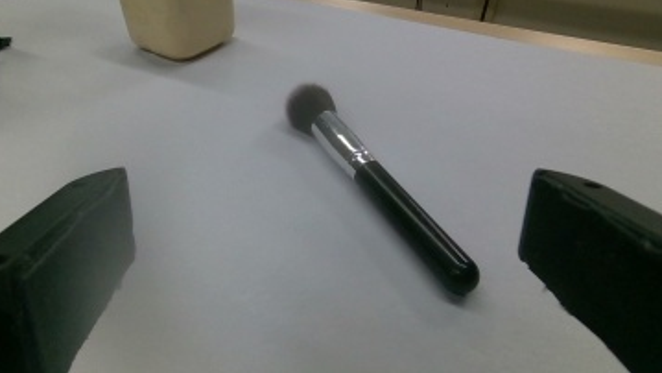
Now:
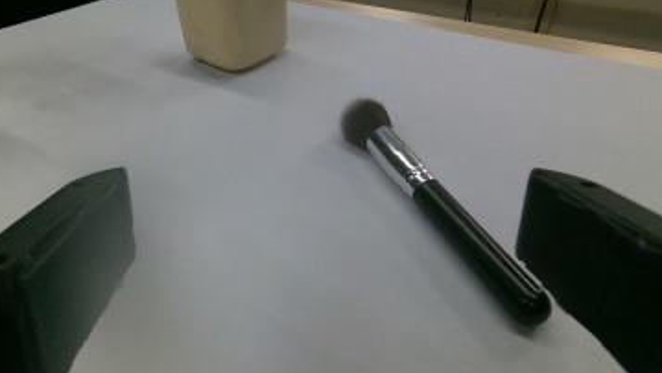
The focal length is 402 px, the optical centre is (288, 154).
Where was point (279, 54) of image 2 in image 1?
[226, 42]
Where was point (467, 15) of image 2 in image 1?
[418, 5]
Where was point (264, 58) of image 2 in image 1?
[211, 46]
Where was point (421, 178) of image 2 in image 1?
[362, 159]
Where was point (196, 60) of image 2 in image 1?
[140, 48]
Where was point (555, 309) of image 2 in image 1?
[484, 277]
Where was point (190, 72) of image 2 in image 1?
[135, 62]
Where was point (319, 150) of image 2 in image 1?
[266, 136]
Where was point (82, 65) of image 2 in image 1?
[17, 55]
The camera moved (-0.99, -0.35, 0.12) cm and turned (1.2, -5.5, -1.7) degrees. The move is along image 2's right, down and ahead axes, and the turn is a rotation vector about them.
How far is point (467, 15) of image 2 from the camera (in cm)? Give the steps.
In image 1: (418, 5)
Lens distortion: small
Corrected for the turn = (418, 5) rotated by (-1.2, 5.5, 1.7) degrees = (465, 14)
Shift in x = 465 - 467 = -2 px, too small to triangulate
Depth ≈ 138.6 cm
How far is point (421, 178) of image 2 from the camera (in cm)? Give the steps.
In image 1: (362, 159)
Lens distortion: small
Corrected for the turn = (362, 159) rotated by (-1.2, 5.5, 1.7) degrees = (402, 170)
Shift in x = 402 - 421 = -19 px
Pixels from centre = 402 - 288 = 114 px
Depth = (focal length × move right - pixels from centre × move ahead) / shift = (402 × (-0.99) - 114 × 0.12) / (-19) = (-397.98 - 13.68) / (-19) = -411.66 / (-19) = 21.7 cm
